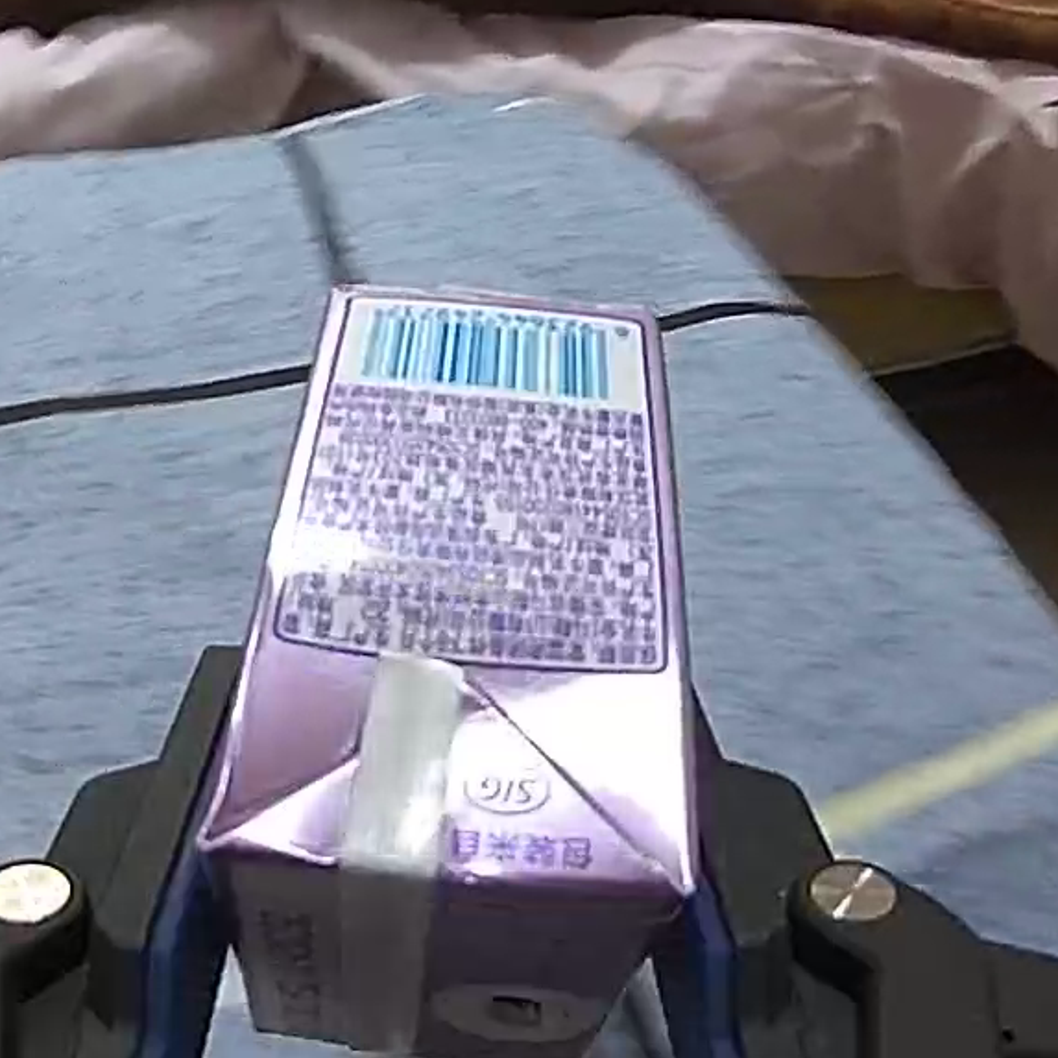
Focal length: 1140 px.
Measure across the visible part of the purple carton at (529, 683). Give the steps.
Real size ≈ 3.5 cm
Opposite edges: (247, 656), (688, 699)
Apparent size = √((688 − 247)² + (699 − 656)²) = 443 px
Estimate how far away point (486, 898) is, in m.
0.075
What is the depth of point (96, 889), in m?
0.076
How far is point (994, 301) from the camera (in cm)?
73.7
